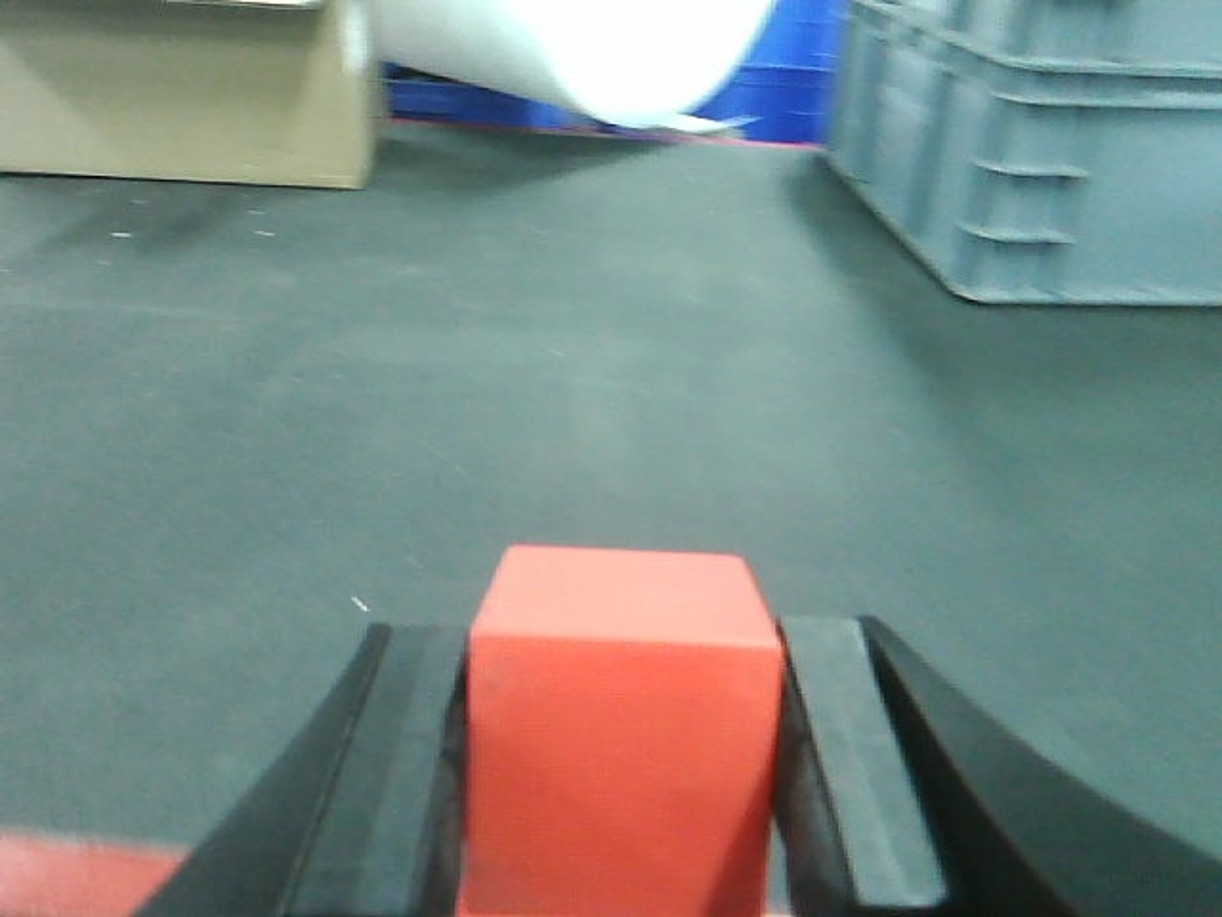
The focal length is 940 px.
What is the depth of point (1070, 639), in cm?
52.7
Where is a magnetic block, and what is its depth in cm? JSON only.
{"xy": [621, 747], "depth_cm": 9.4}
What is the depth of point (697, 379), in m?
0.777
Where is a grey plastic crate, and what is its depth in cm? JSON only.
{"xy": [1041, 144], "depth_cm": 84.7}
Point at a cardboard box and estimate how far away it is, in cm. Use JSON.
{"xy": [182, 106], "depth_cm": 109.4}
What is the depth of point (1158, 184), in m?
0.867
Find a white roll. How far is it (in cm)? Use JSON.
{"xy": [575, 46], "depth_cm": 115.6}
